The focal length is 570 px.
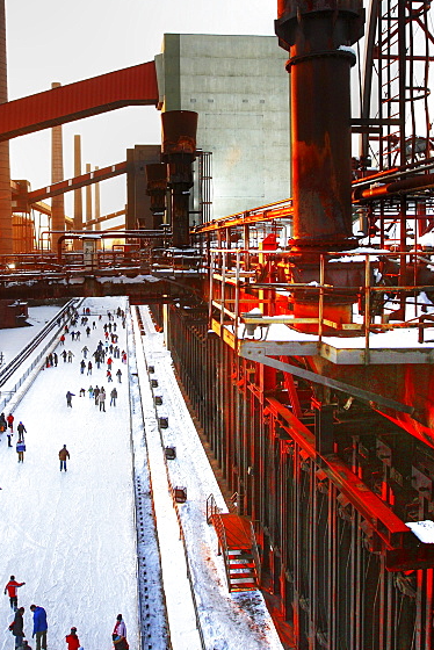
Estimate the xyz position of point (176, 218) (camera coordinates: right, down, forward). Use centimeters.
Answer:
(-148, -392, 2044)

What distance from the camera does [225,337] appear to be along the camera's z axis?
19.3 feet

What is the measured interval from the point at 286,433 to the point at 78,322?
150 feet

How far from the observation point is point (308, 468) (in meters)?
8.65

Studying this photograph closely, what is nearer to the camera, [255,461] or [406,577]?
[406,577]

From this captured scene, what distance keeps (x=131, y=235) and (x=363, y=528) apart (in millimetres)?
13119

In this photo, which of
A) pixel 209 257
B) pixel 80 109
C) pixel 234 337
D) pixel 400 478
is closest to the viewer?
pixel 234 337

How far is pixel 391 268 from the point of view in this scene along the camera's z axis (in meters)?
9.99

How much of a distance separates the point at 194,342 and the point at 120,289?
6398mm

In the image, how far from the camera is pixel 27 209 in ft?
161

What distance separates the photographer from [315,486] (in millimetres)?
8260

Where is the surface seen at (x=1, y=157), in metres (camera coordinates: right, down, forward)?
(-15.30, -11.94, 38.46)

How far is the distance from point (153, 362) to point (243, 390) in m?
21.5

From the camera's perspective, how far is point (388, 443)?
22.3 ft

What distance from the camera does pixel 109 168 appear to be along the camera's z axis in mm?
54641

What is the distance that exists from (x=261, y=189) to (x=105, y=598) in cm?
2484

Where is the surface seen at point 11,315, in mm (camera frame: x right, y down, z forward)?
(-16909, -895, 45695)

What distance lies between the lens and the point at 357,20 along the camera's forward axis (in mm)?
6205

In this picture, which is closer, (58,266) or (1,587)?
(1,587)

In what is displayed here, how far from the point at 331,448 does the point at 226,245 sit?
2.89 metres

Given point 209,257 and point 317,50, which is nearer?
point 317,50

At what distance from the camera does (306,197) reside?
6.13 m

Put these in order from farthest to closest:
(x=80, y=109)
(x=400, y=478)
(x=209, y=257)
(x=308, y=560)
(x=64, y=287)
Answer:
1. (x=80, y=109)
2. (x=64, y=287)
3. (x=209, y=257)
4. (x=308, y=560)
5. (x=400, y=478)
